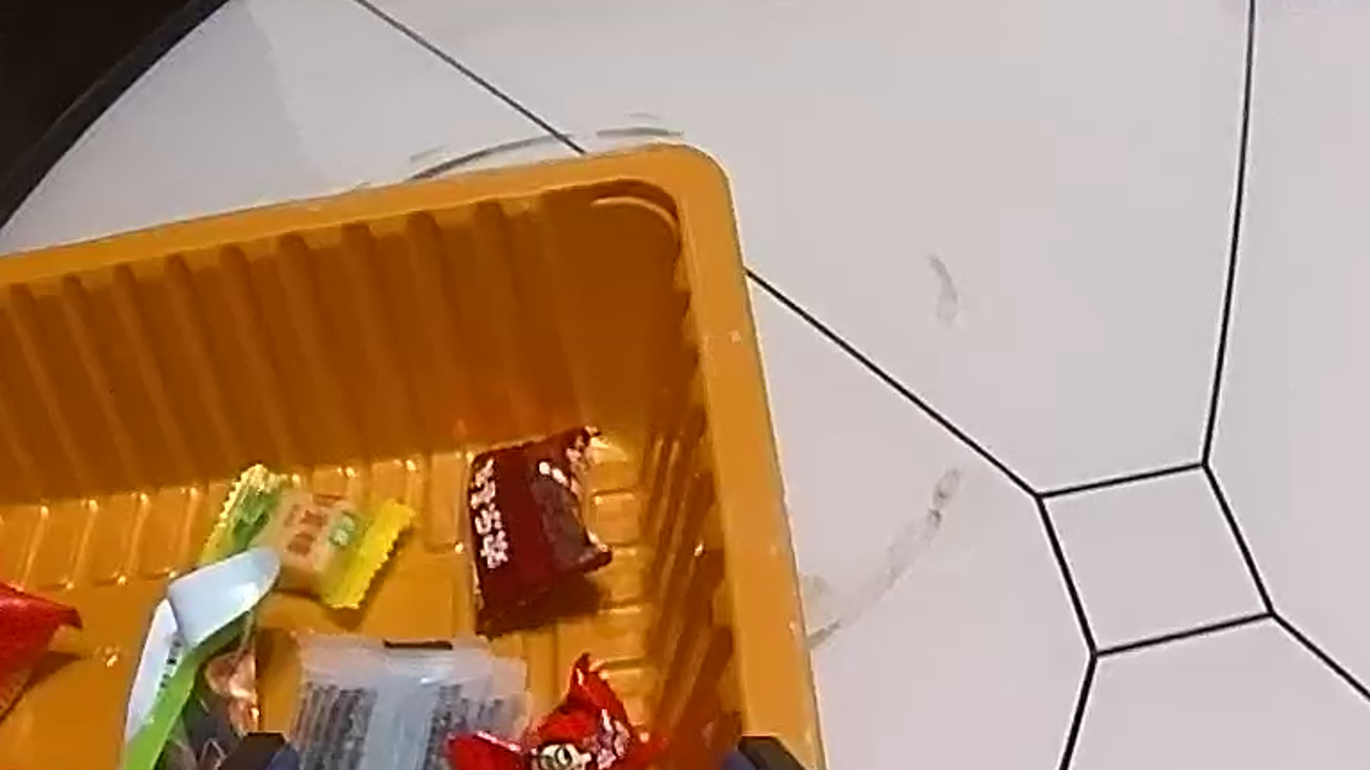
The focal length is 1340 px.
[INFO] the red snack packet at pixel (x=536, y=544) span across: 2.7 centimetres
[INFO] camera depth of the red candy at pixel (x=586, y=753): 25.3 centimetres
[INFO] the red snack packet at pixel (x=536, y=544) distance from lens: 29.8 centimetres
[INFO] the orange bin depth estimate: 33.6 centimetres
